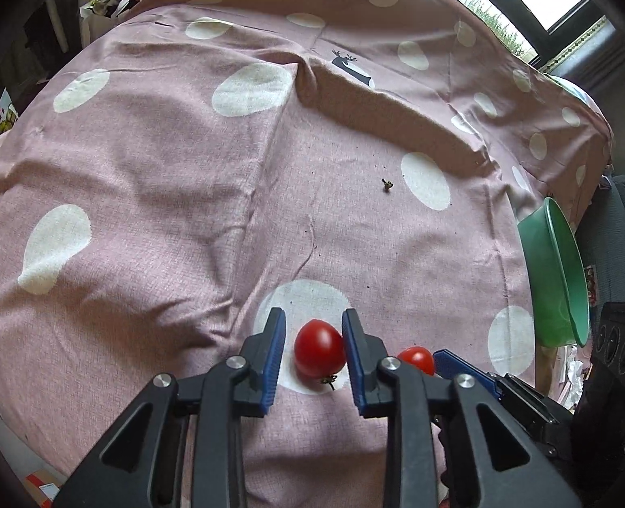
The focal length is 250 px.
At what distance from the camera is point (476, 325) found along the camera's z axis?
179mm

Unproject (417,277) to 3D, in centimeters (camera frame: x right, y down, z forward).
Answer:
(8.0, 1.8, 17.6)

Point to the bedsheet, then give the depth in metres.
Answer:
(153, 171), 0.129 metres

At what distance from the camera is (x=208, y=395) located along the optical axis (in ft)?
0.200

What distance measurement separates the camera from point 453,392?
0.063 metres

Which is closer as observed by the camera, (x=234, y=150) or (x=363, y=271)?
(x=234, y=150)

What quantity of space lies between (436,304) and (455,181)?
0.514ft

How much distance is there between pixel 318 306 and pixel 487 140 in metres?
0.427

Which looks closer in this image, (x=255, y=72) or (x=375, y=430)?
(x=375, y=430)

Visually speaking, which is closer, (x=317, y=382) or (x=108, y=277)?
(x=108, y=277)

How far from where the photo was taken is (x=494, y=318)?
181mm

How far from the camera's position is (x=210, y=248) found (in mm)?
106

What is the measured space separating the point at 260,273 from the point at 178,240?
0.159 feet

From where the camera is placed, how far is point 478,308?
186mm

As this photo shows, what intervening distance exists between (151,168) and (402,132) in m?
0.227

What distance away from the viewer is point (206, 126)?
0.463ft

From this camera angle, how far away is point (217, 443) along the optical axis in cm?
4.5

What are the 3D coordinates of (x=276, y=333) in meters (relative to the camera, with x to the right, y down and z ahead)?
(-0.015, 0.033, 0.101)
